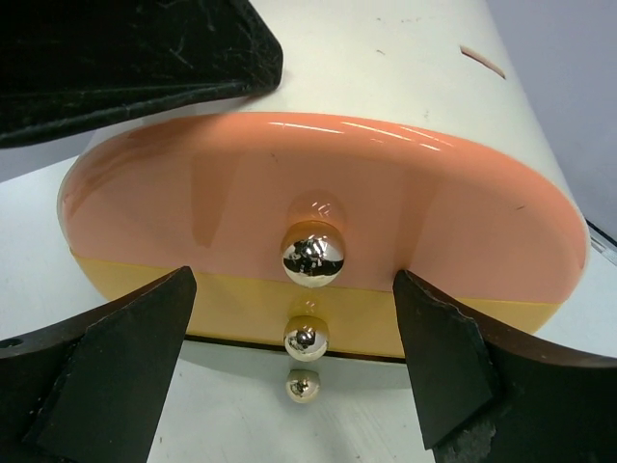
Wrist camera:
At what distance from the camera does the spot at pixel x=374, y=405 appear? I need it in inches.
11
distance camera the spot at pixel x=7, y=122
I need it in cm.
6
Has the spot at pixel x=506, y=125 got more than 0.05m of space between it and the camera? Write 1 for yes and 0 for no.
1
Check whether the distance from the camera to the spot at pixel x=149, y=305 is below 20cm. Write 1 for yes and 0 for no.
1
